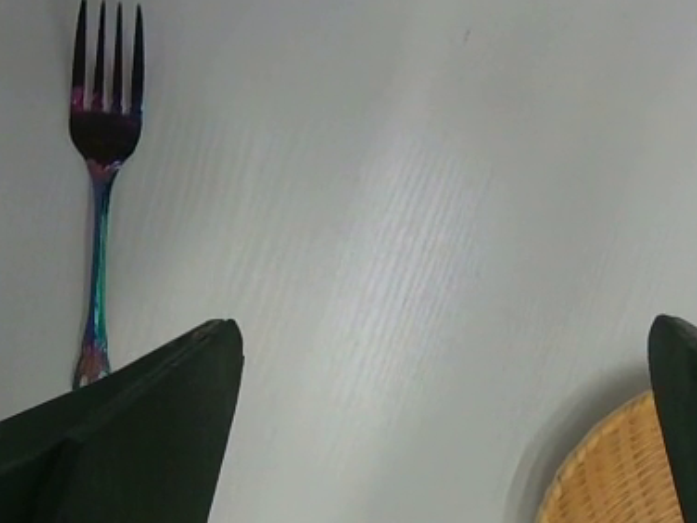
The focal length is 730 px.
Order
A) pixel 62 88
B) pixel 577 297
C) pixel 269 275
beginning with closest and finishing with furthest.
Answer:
1. pixel 62 88
2. pixel 269 275
3. pixel 577 297

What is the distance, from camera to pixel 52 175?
0.977 ft

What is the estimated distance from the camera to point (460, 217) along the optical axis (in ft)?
1.152

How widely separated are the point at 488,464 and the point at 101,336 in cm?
21.2

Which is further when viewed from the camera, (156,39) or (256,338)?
(256,338)

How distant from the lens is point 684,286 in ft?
1.319

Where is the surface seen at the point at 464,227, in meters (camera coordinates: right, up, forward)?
(0.057, 0.017, 0.353)

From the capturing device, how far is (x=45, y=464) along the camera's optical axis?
83 millimetres

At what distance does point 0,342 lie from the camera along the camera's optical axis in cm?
31.0

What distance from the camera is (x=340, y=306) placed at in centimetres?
34.6

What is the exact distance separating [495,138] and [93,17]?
0.181 meters

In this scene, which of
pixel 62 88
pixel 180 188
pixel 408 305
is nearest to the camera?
pixel 62 88

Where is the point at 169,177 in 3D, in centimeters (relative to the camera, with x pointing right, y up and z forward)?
(-7.3, 3.5, 31.0)

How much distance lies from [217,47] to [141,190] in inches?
2.61

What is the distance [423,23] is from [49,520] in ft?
0.920

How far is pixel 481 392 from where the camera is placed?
1.251 ft

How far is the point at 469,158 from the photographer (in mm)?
344

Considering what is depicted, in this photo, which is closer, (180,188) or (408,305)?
(180,188)

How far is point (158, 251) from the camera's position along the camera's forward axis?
1.040 feet

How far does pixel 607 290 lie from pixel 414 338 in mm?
114

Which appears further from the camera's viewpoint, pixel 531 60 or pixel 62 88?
pixel 531 60

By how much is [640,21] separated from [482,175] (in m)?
0.115

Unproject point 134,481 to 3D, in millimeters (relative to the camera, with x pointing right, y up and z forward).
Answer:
(-29, -30, 104)
